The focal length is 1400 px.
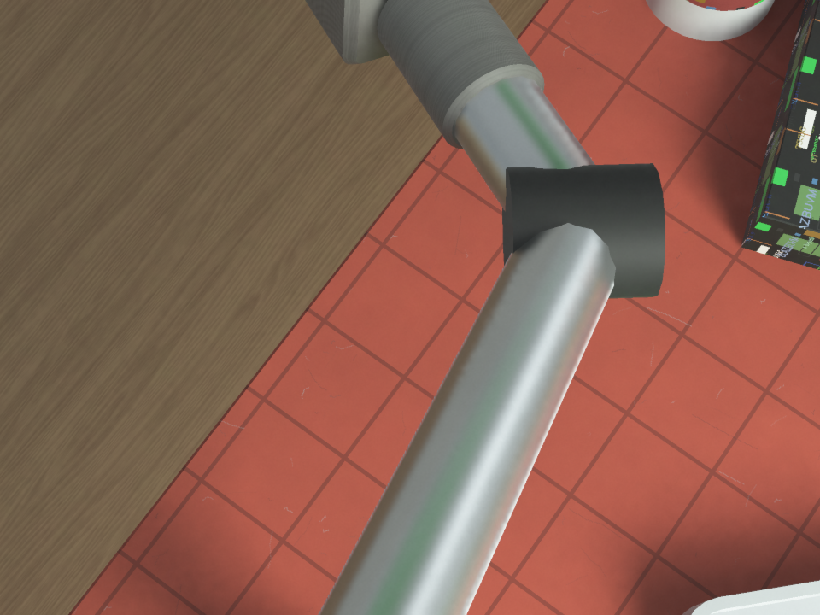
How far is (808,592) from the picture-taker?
75.9 centimetres

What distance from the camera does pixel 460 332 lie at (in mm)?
841

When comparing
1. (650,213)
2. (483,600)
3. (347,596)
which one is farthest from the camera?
(483,600)

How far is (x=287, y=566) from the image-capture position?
0.802m

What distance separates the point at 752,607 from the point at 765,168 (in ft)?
0.858

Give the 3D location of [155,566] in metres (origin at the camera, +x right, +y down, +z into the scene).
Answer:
(-0.145, 0.148, 0.802)

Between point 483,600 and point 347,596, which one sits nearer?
point 347,596

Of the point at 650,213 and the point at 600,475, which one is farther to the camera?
the point at 600,475

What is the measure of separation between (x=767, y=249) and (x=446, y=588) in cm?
47.9

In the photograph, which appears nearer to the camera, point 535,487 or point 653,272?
point 653,272

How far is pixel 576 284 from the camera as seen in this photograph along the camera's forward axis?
52.1 cm

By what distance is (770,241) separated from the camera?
2.736 ft

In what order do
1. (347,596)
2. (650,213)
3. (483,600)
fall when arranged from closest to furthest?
1. (347,596)
2. (650,213)
3. (483,600)

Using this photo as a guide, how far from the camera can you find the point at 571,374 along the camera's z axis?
51.2 cm

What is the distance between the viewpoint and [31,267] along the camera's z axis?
1660 millimetres

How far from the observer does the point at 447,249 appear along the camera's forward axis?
33.71 inches

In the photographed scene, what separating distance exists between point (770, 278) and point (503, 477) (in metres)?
0.437

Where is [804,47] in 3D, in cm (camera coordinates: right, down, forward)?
(23.7, -15.6, 84.2)

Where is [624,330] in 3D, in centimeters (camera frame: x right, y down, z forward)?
(12.9, 1.4, 84.2)

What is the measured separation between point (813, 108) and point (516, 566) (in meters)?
0.319

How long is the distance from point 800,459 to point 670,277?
13.2 cm

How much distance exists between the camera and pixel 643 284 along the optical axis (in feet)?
1.805

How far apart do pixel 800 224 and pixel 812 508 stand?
165 millimetres
